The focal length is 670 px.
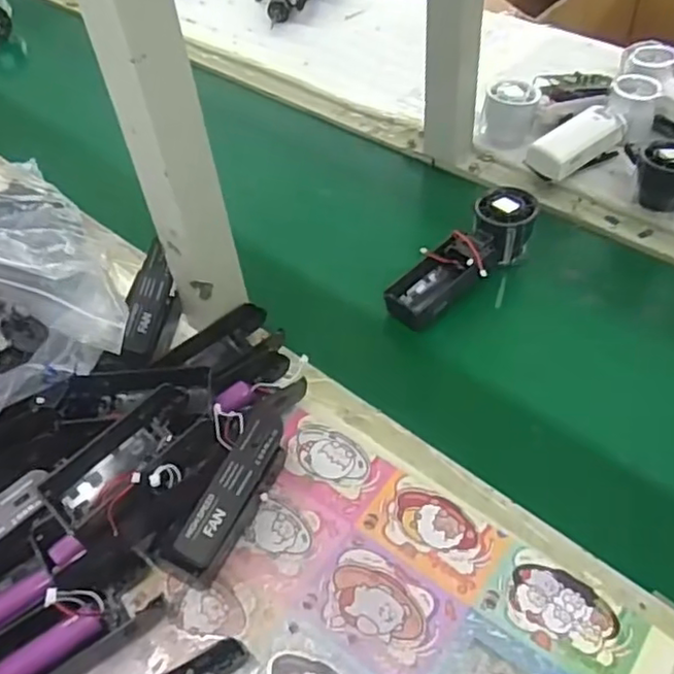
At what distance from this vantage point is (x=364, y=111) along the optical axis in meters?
0.82

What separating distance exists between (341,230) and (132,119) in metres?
0.31

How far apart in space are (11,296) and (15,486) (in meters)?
0.14

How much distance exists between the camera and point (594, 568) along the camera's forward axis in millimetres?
434

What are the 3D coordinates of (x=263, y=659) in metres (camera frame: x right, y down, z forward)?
(-0.044, 0.194, 0.406)

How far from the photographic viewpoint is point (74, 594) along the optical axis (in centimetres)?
41.7

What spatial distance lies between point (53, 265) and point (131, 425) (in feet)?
0.40

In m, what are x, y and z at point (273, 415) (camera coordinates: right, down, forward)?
(-0.042, 0.052, 0.442)

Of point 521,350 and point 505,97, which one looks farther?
point 505,97

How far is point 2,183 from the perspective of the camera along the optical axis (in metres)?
0.69

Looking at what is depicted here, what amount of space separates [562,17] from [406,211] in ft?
1.74

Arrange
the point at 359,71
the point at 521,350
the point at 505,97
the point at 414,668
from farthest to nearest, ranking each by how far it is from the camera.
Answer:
the point at 359,71 → the point at 505,97 → the point at 521,350 → the point at 414,668

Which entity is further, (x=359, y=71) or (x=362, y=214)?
(x=359, y=71)

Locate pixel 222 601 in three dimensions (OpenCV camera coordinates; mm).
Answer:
(-74, 169, 432)

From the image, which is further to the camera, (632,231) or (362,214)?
(362,214)

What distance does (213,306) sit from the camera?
54.6 centimetres

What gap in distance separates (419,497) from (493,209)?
28.1cm

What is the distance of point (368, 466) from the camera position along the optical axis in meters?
0.48

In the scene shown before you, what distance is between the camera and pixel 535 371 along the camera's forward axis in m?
0.58

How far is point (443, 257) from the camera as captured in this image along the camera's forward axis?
606 mm

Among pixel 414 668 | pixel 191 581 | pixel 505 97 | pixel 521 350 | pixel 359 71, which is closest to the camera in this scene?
pixel 414 668

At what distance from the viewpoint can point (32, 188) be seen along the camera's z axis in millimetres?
684

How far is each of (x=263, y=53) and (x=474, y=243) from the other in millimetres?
480
